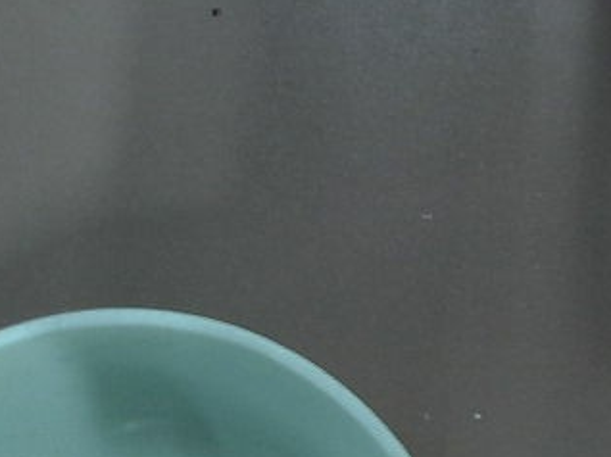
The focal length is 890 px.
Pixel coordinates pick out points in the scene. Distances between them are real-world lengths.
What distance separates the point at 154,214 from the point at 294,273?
0.04 metres

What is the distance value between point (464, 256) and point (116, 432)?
0.316 ft

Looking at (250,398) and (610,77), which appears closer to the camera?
(250,398)

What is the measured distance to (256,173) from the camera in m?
0.23

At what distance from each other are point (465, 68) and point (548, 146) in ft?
0.10

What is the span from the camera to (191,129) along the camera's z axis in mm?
234

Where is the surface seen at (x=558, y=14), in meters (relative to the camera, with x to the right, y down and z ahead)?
(0.067, -0.057, 0.232)

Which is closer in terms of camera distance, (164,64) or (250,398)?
(250,398)

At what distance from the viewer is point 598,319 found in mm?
224

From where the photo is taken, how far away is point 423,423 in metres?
0.22

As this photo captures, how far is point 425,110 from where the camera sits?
0.23m

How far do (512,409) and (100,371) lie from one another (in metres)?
0.10

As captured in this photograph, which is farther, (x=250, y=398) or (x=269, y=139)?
(x=269, y=139)

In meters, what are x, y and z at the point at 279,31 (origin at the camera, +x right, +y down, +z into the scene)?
(-0.007, -0.052, 0.236)

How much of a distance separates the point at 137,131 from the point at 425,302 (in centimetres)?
8.7

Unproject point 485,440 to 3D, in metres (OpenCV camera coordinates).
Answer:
(0.046, 0.054, 0.222)

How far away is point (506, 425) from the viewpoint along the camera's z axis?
0.22 metres

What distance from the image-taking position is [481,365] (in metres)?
0.22

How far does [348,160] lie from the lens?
231 millimetres

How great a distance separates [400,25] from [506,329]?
84 millimetres

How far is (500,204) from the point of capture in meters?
0.23
